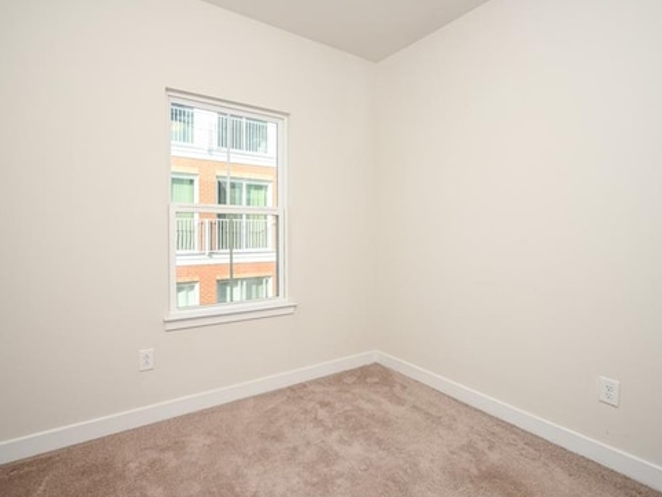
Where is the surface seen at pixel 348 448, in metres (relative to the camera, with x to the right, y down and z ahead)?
(0.10, 1.09, 2.11)

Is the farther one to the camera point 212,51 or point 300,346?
point 300,346

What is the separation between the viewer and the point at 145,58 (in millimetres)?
2299

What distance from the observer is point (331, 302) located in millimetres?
3168

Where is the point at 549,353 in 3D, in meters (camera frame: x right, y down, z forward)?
(1.26, 0.60, 2.18)

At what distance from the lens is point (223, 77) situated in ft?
8.46

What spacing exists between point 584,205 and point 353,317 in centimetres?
193

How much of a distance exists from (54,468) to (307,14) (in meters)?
3.08

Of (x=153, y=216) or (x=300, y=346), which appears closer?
(x=153, y=216)

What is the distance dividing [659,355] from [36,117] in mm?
3346

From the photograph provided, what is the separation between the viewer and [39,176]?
80.4 inches

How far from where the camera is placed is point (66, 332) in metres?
2.14

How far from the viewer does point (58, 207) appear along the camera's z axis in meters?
2.09

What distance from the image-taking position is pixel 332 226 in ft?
10.4

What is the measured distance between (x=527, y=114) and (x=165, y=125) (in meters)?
2.24

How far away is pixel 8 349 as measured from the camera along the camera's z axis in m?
2.01

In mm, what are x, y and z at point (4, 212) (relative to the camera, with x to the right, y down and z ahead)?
(-1687, -188, 1968)

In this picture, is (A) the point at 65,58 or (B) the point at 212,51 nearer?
(A) the point at 65,58

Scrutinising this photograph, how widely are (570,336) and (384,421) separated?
1.19 meters

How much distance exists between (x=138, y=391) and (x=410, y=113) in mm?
2770

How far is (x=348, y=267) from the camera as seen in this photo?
3270mm

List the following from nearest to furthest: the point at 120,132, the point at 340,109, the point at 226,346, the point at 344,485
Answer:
the point at 344,485 < the point at 120,132 < the point at 226,346 < the point at 340,109

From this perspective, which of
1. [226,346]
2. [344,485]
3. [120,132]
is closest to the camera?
[344,485]
